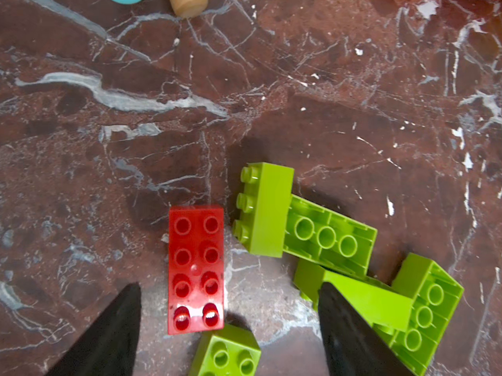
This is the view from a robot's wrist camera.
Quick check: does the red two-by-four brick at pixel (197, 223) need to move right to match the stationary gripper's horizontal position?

Yes.

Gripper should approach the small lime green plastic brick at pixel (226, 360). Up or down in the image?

down

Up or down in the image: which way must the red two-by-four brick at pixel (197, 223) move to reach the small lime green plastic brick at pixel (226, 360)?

down

